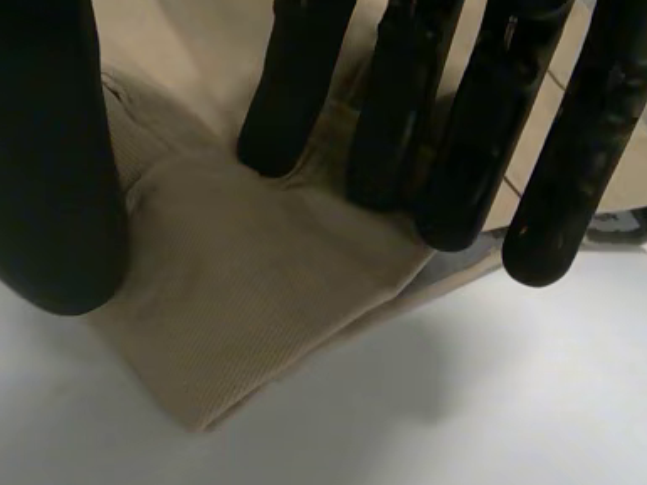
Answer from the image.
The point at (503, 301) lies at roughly 32.6cm from the camera.
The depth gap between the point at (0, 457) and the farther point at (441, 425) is 7.0cm.
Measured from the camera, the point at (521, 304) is 33.2cm away.
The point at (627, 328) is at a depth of 36.3cm.
